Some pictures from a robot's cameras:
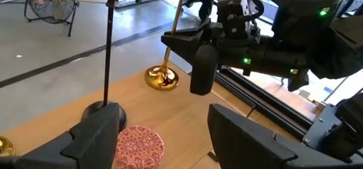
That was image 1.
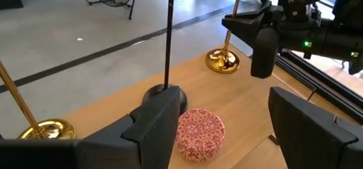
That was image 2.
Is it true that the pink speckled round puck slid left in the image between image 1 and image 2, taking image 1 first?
no
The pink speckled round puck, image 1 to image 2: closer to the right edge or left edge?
right edge
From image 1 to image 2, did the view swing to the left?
yes
